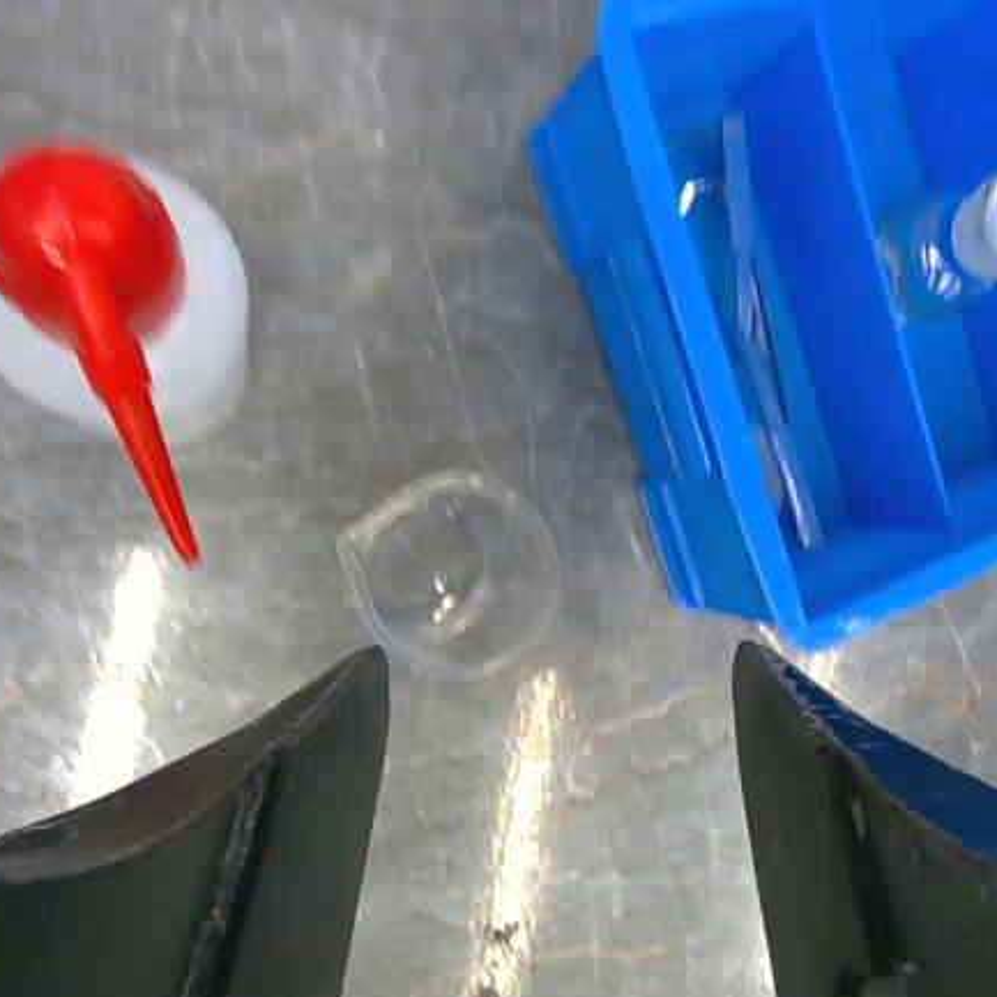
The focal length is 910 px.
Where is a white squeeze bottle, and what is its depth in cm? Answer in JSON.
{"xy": [100, 277], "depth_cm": 15.3}
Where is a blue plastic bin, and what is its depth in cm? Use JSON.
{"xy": [959, 438], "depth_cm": 38.9}
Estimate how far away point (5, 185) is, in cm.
14.7
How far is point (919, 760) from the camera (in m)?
0.096
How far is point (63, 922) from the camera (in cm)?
5.4
